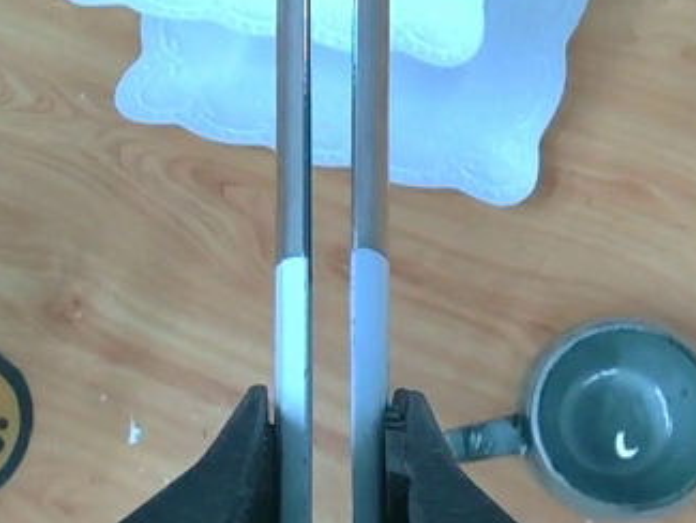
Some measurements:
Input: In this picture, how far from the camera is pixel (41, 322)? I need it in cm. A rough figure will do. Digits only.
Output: 55
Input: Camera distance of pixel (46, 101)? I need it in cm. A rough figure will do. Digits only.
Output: 58
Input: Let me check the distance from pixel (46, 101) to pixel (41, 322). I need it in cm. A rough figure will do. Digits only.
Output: 14
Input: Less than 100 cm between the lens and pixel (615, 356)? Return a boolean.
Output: true
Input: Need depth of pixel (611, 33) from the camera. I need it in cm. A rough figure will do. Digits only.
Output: 51
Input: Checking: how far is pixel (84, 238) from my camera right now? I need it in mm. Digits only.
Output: 553
